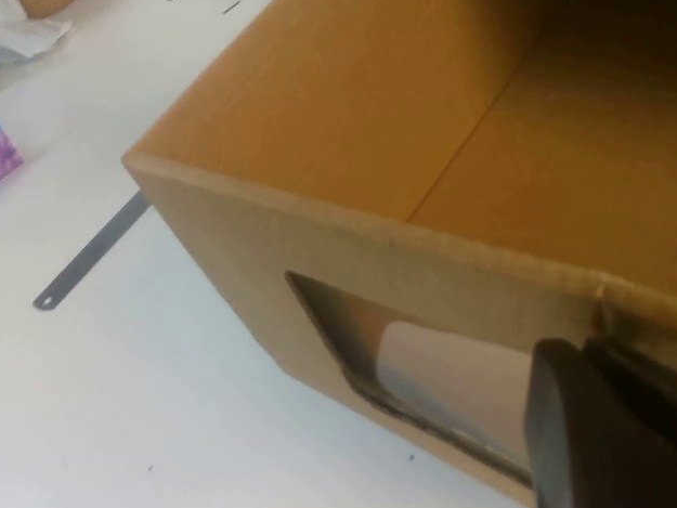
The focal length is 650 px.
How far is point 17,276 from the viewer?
0.62m

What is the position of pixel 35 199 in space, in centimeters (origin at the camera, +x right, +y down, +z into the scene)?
(-32.9, -5.9, 71.2)

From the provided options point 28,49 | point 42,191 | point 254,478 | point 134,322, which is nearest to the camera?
point 254,478

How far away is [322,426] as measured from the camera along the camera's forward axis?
1.366 feet

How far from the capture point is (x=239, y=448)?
0.42m

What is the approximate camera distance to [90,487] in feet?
1.40

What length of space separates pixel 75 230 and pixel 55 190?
0.10 m

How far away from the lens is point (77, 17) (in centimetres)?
111.9

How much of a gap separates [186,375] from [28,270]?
0.24 metres

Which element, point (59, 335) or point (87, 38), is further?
point (87, 38)

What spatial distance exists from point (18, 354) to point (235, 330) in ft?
0.63

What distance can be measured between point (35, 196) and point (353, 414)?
483 millimetres

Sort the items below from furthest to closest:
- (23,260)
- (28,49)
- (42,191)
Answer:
(28,49)
(42,191)
(23,260)

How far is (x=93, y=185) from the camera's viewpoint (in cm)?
70.2

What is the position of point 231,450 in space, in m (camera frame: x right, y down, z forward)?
(-0.069, 0.127, 0.421)

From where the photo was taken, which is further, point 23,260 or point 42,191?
point 42,191

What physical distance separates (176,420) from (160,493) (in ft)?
0.17

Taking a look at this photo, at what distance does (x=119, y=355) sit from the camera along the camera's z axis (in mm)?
507

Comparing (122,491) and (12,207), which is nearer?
(122,491)

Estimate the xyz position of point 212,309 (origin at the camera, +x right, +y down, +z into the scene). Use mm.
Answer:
(-100, 44, 519)

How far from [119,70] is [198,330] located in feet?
1.80

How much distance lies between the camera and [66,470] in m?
0.44

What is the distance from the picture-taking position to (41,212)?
69.0 cm
